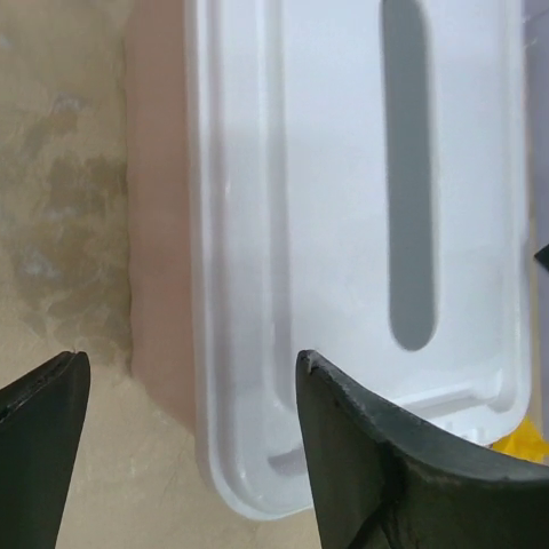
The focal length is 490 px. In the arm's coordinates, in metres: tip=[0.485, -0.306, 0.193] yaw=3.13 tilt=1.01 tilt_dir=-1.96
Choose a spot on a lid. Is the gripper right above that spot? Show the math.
Lid: at (359, 132)
Where the gripper would land: (55, 337)
Error right in the image ≈ 0.086 m
Error up in the image ≈ 0.093 m
Image right, in the arm's axes = (cos(yaw), sin(yaw)) = (cos(3.13), sin(3.13)) = (-1.000, 0.012)
Image up, in the arm's axes = (-sin(yaw), cos(yaw)) = (-0.012, -1.000)
Move = error right · image right + error up · image up = 0.086 · (-1.000, 0.012) + 0.093 · (-0.012, -1.000) = (-0.087, -0.092) m
New position = tip + move = (0.485, -0.306) + (-0.087, -0.092) = (0.398, -0.398) m
Length of the move = √((-0.087)² + (-0.092)²) = 0.127 m
Lined up (within 0.02 m)? 0.127 ≥ 0.02, so no
